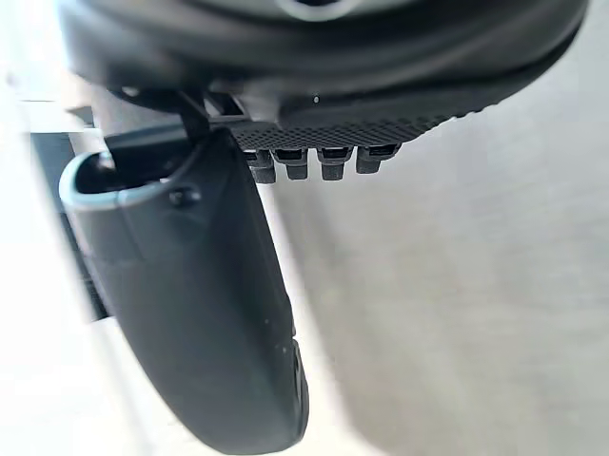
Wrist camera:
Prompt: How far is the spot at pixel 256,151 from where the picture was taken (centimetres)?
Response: About 11.6 cm.

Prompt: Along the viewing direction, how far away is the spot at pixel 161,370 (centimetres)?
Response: About 6.1 cm.

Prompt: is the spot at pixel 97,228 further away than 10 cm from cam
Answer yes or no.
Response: No.

